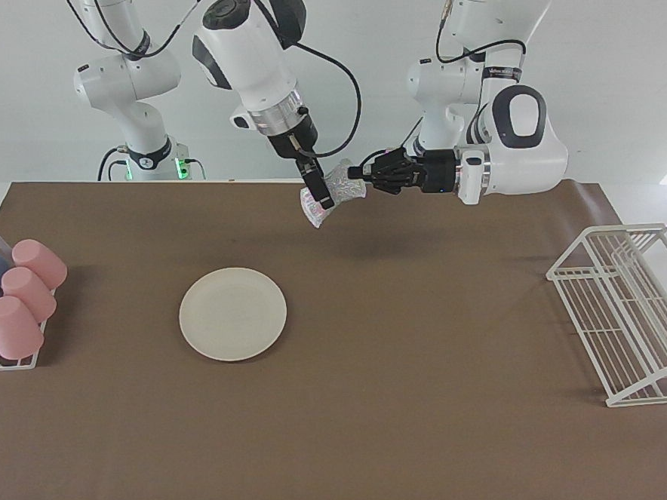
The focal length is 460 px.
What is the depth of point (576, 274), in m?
1.072
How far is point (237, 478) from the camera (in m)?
0.816
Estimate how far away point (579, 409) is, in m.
0.901
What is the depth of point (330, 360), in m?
0.949
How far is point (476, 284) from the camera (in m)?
1.062
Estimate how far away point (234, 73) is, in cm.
61.9
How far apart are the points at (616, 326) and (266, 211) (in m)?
0.831
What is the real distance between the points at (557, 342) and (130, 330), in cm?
90.4
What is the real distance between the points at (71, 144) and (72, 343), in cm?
119.8
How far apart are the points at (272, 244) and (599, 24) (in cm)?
139.7
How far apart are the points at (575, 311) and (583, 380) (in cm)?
15.5
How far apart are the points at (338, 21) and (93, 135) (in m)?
1.035
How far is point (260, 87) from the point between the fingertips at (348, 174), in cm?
24.8
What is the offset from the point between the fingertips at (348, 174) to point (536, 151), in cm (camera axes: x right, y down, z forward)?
29.6, -2.2, -7.1
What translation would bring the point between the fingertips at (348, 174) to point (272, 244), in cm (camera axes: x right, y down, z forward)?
-14.8, 10.6, 30.5
